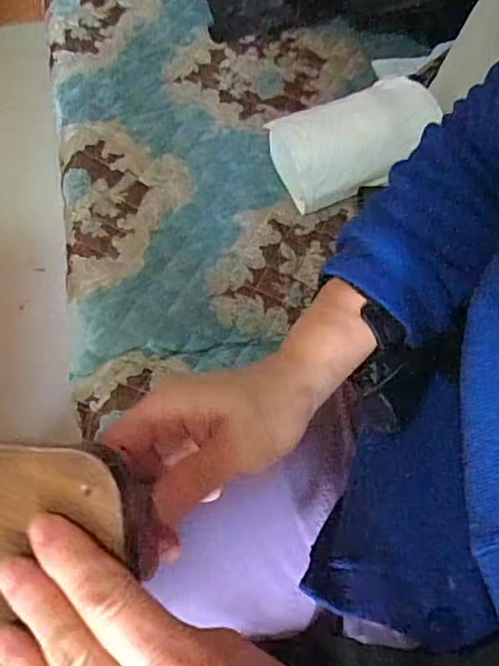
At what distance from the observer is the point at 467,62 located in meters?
0.666

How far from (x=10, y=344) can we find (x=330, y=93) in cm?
69.4

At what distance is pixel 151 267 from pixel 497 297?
1.431 feet

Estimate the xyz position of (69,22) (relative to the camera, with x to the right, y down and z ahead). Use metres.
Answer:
(-0.268, -0.462, 0.817)

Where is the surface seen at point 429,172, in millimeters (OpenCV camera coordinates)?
(114, -104, 372)

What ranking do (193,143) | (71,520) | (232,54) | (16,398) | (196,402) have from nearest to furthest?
(71,520) → (196,402) → (193,143) → (232,54) → (16,398)

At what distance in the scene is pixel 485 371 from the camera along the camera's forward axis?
0.883ft

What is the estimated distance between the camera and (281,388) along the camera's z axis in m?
0.318

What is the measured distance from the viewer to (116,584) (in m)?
0.202

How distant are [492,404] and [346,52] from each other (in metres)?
0.703

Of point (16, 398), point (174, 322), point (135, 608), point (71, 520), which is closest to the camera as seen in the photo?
point (135, 608)

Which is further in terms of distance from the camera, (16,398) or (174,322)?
(16,398)

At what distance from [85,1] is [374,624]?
0.895 metres

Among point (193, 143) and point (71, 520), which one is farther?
point (193, 143)

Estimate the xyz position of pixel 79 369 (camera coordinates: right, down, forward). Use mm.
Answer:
(-183, 38, 611)

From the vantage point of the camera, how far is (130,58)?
801 millimetres

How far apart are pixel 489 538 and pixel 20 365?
36.17 inches

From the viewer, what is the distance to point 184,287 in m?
0.623

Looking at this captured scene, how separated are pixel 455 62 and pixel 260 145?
0.249 meters

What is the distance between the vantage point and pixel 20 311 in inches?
41.27

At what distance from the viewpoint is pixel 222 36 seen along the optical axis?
32.73 inches

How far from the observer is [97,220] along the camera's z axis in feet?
2.163

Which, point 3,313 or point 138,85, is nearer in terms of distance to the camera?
point 138,85
